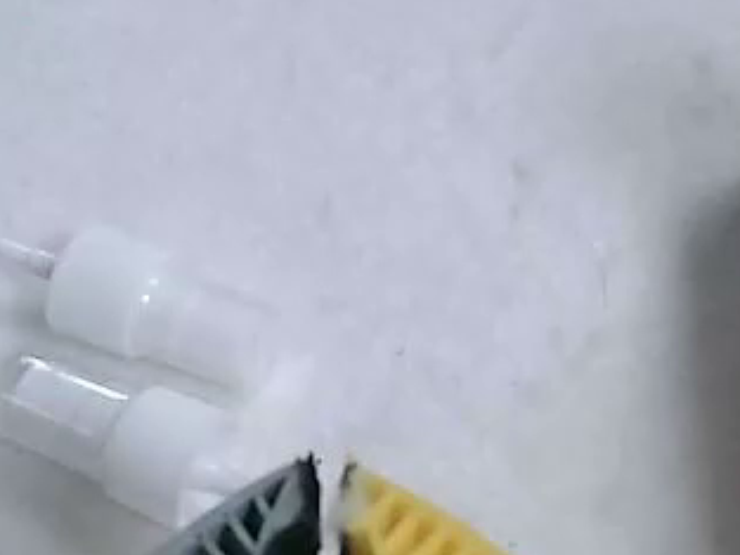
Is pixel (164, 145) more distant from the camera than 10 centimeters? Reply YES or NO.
YES

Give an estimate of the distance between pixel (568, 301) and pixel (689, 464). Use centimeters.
4.8 centimeters

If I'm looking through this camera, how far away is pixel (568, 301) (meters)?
0.257 meters

